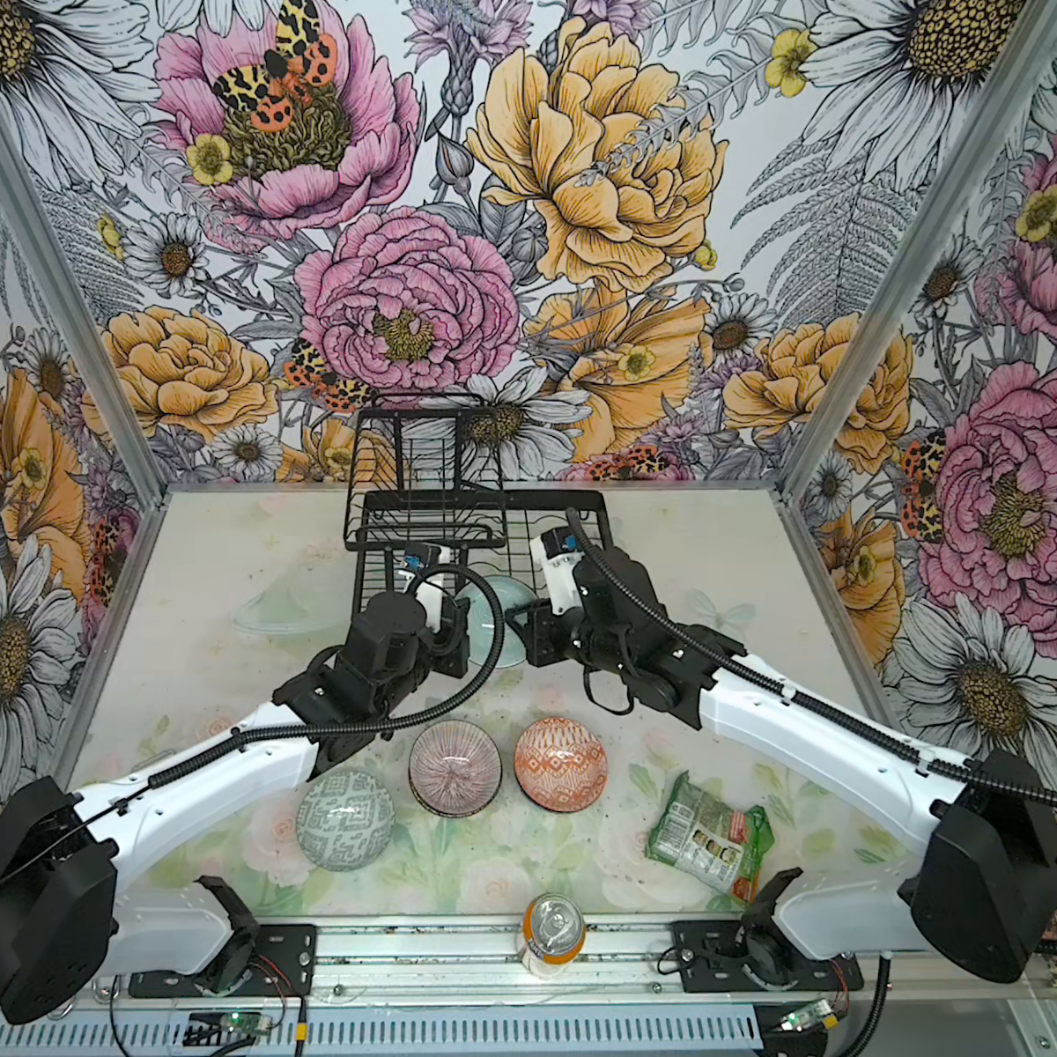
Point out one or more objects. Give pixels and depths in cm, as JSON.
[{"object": "green snack packet", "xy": [725, 846], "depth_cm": 80.1}]
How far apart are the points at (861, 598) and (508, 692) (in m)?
0.609
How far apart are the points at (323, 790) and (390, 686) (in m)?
0.282
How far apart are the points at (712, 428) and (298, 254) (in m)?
0.754
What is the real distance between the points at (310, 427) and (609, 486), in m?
0.572
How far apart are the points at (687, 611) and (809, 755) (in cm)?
58.4
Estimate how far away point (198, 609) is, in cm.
107.1
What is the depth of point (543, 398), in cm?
113.0
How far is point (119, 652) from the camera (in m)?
1.016
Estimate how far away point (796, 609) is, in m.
1.081
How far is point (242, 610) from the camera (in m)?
1.069
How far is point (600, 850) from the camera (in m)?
0.837
